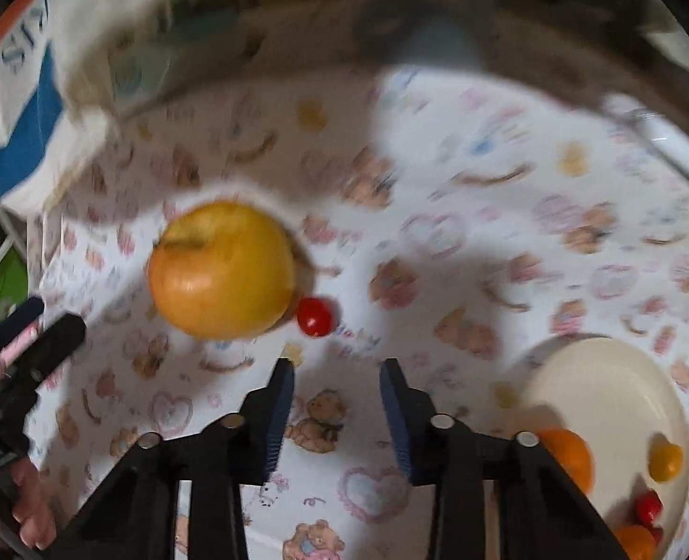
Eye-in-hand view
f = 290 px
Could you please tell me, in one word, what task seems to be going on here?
Picking
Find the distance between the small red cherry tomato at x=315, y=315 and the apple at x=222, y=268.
2.6 inches.
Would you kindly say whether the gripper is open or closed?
It is open.
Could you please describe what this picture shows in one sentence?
A black two-fingered gripper is held over a teddy-bear-patterned cloth with a large yellow apple-like fruit and a small round red item on it, next to a pale plate holding small orange, yellow and red items.
